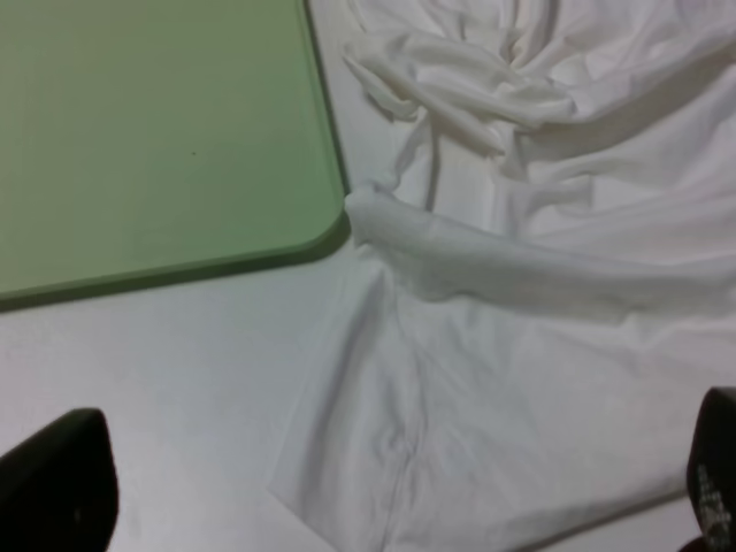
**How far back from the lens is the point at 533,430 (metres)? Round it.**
0.34 metres.

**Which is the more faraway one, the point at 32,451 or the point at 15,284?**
The point at 15,284.

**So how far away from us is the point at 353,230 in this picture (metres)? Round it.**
0.38 metres.

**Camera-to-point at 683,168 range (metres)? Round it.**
0.42 metres.

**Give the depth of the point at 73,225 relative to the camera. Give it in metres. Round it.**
0.39 metres.

